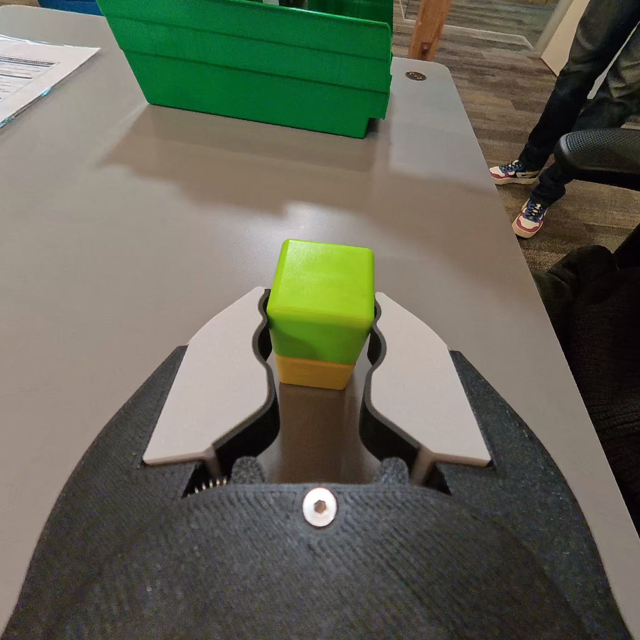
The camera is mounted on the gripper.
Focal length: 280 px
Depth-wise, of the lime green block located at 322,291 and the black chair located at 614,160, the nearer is the lime green block.
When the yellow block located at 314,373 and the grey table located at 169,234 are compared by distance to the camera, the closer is the yellow block.
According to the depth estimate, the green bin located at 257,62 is 28.2 centimetres from the camera.
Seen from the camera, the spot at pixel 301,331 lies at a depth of 11.7 centimetres.
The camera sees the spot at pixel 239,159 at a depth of 29.7 centimetres.
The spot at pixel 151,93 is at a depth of 32.7 centimetres.
